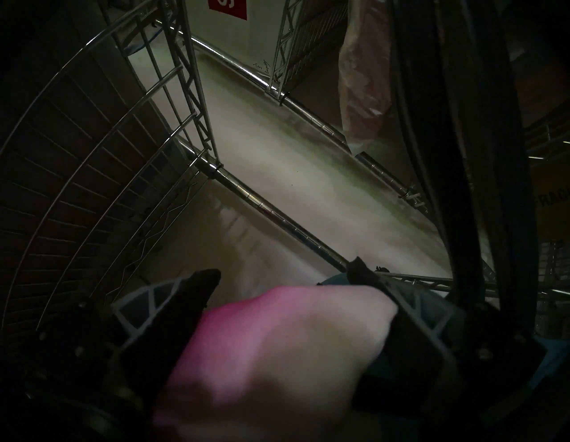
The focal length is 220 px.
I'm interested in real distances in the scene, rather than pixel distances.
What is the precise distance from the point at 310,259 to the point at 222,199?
0.245 metres

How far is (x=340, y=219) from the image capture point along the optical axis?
0.534 metres

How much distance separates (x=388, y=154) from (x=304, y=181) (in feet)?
0.761

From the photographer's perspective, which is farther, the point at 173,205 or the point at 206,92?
the point at 206,92

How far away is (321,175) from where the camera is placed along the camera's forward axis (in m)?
0.545

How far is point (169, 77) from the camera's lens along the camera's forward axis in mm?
180

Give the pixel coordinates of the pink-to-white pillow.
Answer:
[278,339]

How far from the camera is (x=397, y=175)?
53.1cm

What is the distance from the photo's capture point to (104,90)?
0.134 m

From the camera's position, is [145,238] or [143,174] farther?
[145,238]

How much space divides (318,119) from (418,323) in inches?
17.34

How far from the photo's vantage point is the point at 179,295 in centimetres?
7.9

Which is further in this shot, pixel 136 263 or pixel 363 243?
pixel 363 243

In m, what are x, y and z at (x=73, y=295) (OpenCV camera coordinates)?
(-0.290, 0.110, 0.246)

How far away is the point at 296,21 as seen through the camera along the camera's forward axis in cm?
28.5

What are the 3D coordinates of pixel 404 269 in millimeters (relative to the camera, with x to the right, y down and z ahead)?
(322, 139, 544)

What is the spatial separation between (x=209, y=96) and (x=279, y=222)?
0.387 metres

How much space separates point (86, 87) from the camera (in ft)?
0.387
